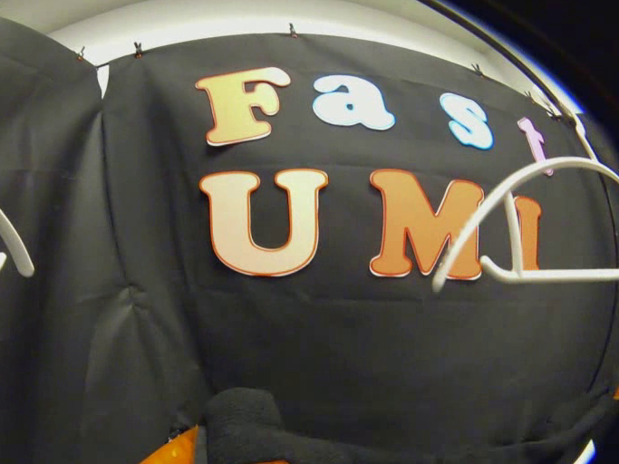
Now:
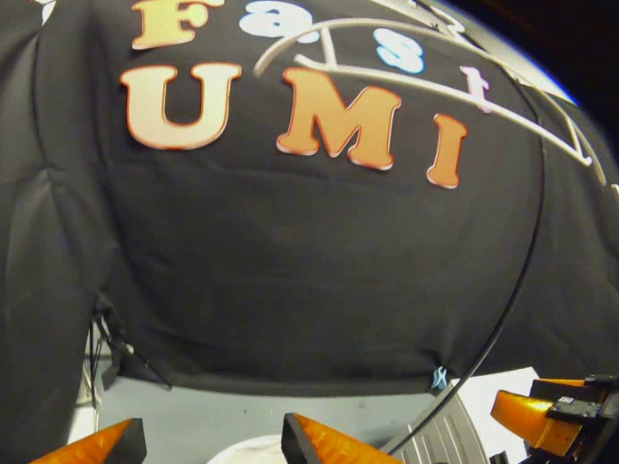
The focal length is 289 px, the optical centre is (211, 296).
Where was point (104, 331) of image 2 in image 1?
hidden
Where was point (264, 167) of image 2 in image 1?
[356, 295]
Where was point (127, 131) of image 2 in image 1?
[212, 253]
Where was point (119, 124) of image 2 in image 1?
[202, 240]
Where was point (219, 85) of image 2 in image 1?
[307, 198]
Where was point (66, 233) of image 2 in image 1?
[148, 354]
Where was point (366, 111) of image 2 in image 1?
[454, 214]
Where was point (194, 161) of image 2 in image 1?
[284, 290]
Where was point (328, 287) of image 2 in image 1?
[415, 407]
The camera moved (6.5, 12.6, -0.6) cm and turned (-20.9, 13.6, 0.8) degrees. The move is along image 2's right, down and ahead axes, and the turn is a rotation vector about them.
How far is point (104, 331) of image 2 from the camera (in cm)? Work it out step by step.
Match in image 1: hidden, so can't triangulate
Depth by eye ≈ 104.0 cm
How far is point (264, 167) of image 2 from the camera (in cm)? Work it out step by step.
Match in image 1: (356, 295)
Lens distortion: too large to triangulate
Depth by eye ≈ 71.1 cm
